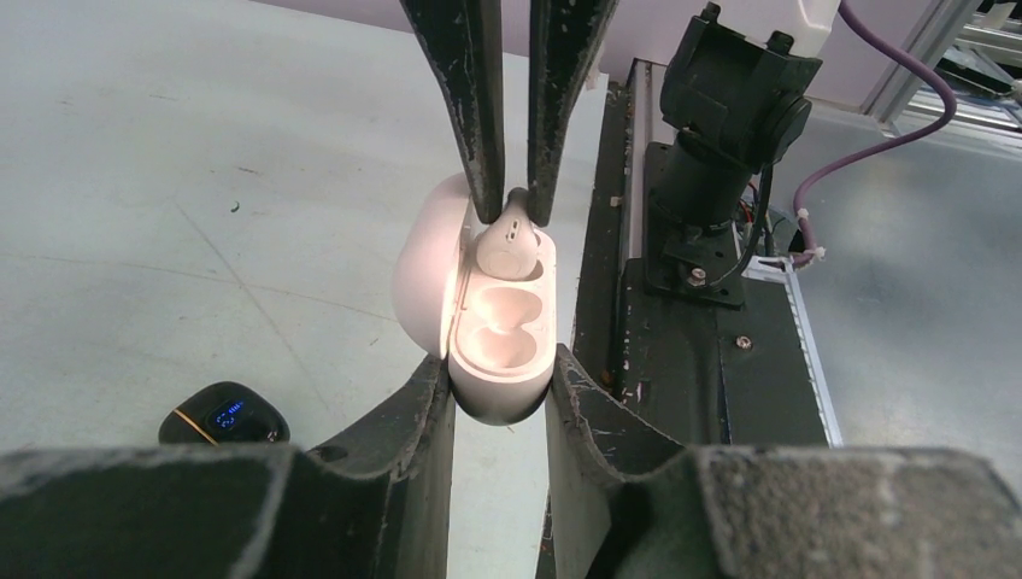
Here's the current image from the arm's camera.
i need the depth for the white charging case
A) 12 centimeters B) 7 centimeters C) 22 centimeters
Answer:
A)
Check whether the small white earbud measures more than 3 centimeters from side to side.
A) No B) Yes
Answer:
A)
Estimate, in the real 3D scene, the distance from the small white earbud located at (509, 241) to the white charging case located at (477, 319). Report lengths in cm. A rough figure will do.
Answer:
2 centimeters
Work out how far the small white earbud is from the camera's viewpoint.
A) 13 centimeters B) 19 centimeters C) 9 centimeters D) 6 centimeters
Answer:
A)
